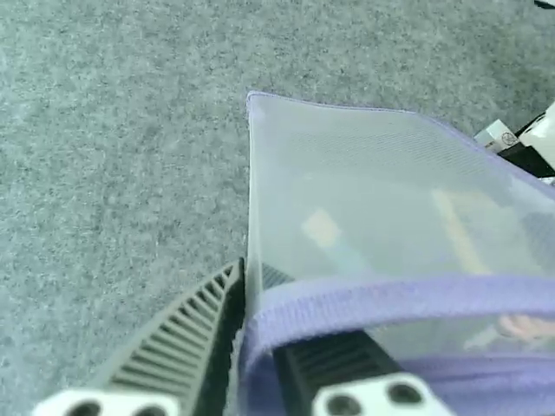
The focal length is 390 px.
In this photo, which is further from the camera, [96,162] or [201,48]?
[201,48]

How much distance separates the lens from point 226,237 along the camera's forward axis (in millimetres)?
249

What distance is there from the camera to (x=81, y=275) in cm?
23.0

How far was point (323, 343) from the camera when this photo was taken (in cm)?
9.2

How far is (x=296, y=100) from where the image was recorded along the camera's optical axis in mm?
282

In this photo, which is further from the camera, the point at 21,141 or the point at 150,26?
the point at 150,26

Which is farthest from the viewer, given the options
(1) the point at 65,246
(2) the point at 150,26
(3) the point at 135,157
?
(2) the point at 150,26

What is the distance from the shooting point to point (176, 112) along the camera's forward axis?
26.6 centimetres

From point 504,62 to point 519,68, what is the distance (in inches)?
0.55

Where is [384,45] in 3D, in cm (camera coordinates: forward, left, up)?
(30.6, -8.4, 12.7)

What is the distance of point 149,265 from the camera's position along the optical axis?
23.7 cm

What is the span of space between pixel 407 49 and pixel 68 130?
0.829 feet

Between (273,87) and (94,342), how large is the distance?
0.20m

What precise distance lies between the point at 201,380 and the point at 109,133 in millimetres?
215

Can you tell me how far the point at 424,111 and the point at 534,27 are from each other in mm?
142

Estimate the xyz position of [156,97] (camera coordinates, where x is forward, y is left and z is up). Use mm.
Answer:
(266, 81, 75)

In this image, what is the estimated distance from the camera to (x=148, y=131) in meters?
0.26

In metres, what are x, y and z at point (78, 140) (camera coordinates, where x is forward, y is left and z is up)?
(0.250, 0.126, 0.043)

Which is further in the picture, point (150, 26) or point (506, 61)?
point (506, 61)

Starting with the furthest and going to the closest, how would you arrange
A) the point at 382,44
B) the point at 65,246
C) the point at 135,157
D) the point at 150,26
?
the point at 382,44 > the point at 150,26 > the point at 135,157 > the point at 65,246

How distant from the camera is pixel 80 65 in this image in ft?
0.87

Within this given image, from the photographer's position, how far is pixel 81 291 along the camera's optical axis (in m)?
0.23

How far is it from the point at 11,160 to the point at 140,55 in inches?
4.24
